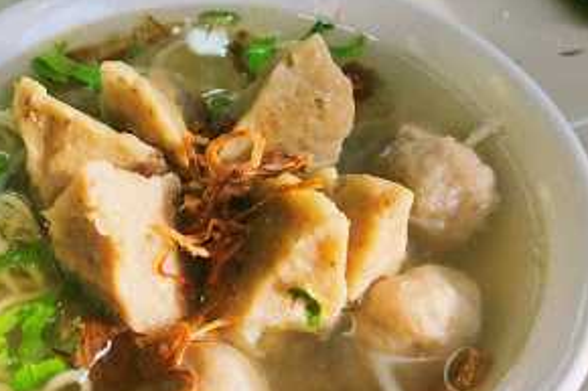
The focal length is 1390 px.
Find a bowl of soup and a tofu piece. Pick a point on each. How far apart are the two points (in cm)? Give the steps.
Bowl of soup: at (222, 266), depth ≈ 37.0 cm
Tofu piece: at (122, 242), depth ≈ 35.0 cm
Difference in the image plane ≈ 2.6 cm
Depth difference = 37.0 − 35.0 = 2.0 cm
Distance = √(difference in the image plane² + depth difference²) = √(2.6² + 2.0²) = 3.3 cm
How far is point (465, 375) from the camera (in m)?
0.356
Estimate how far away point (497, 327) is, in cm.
36.7
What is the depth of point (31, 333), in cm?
37.5
